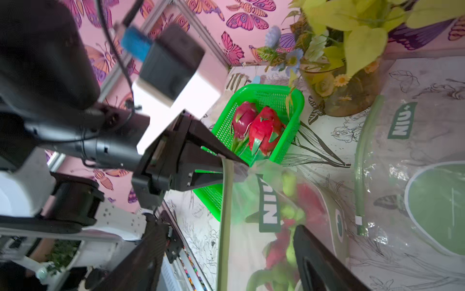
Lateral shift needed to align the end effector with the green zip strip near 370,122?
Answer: 10.3in to the right
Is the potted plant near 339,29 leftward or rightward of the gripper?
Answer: right
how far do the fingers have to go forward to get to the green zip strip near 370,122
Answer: 8.8in
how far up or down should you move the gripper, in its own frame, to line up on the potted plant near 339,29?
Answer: 4.6in up
